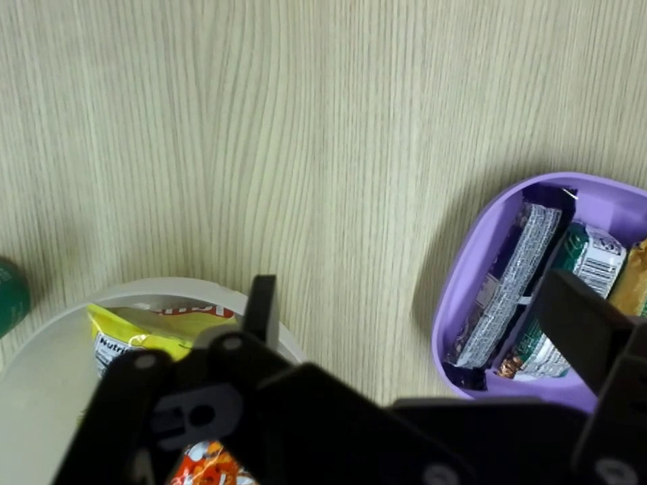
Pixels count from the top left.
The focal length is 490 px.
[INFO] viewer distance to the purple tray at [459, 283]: 14.6 in.
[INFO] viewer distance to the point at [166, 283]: 10.9 in.
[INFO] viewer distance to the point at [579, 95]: 13.2 in.
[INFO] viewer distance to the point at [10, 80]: 12.1 in.
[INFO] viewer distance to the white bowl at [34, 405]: 13.0 in.
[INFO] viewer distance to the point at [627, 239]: 14.4 in.
